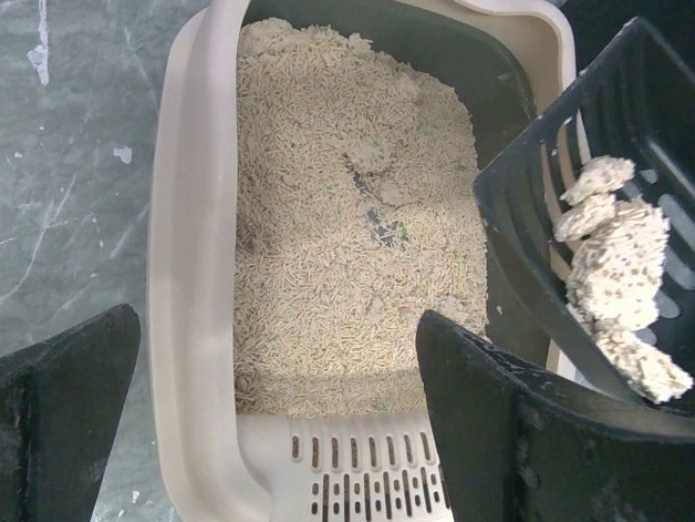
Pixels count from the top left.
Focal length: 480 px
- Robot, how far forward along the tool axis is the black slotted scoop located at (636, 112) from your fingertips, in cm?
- Roughly 7.7 centimeters.
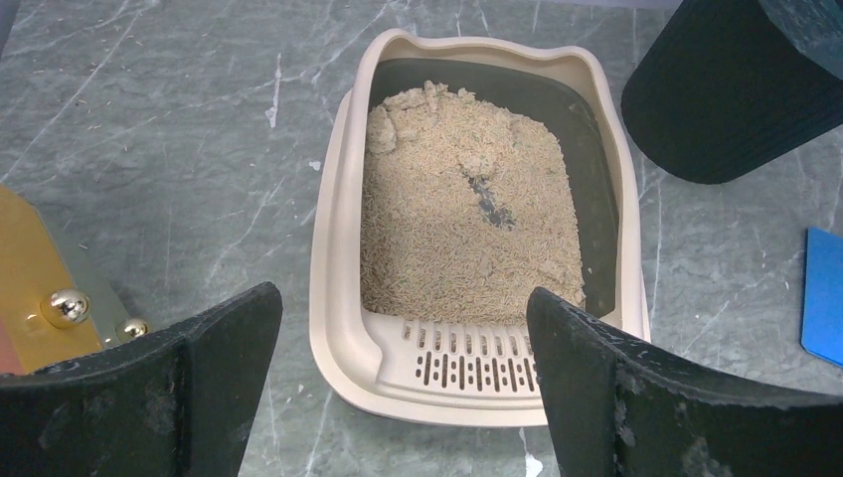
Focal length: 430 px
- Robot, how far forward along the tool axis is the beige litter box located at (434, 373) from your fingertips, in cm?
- Roughly 4.3 centimeters.
